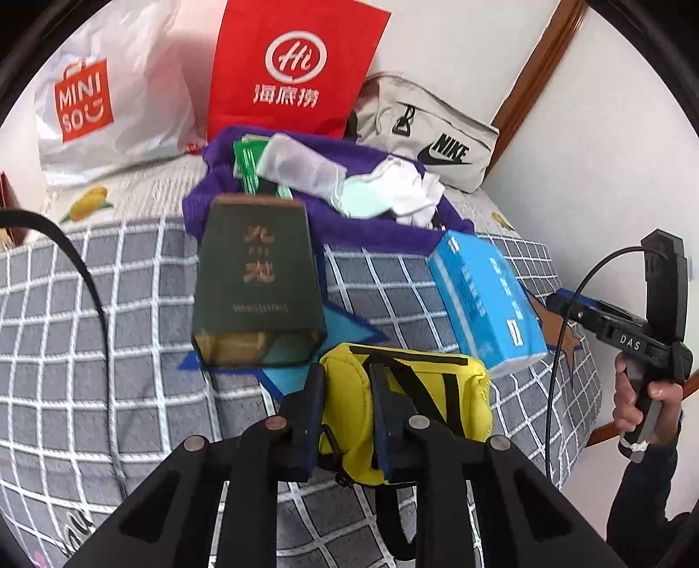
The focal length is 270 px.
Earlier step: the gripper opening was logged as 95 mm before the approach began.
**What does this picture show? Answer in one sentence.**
A black gripper reaches toward a yellow pouch on a grey checkered cloth, with boxes, bags and a purple container behind it and a hand holding another device at the right.

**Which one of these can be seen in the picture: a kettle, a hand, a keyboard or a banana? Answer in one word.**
Hand

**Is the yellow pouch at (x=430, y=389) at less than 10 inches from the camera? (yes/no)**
yes

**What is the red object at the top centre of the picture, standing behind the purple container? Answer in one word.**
Bag

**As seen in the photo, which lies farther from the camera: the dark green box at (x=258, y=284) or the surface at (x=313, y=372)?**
the dark green box at (x=258, y=284)

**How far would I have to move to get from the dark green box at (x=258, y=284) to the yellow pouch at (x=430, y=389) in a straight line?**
around 4.4 inches

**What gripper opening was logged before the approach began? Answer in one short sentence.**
The logged gripper opening was 95 mm.

